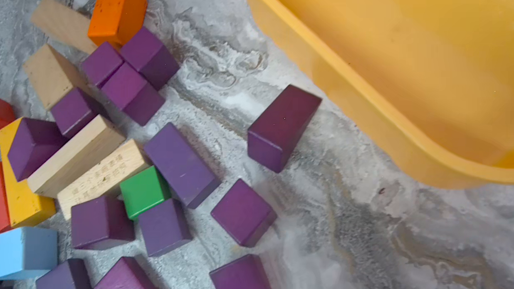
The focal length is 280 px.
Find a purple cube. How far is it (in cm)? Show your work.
Position in the image: (276, 131)
Edge pixels: (258, 161), (299, 89)
Apparent size = sqrt((299 - 258)^2 + (161 - 89)^2) = 83 px
Actual size: about 6.2 cm
Depth = focal length * actual size / apparent size = 280 * 6.2 / 83 = 20.9 cm
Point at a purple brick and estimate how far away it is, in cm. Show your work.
Position in the image: (245, 216)
Edge pixels: (228, 232), (260, 196)
Apparent size = sqrt((260 - 228)^2 + (232 - 196)^2) = 48 px
Actual size: about 2.9 cm
Depth = focal length * actual size / apparent size = 280 * 2.9 / 48 = 16.9 cm
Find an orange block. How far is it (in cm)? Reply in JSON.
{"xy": [121, 4], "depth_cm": 24.2}
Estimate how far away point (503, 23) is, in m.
0.20
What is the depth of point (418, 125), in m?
0.19
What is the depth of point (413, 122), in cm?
19.3
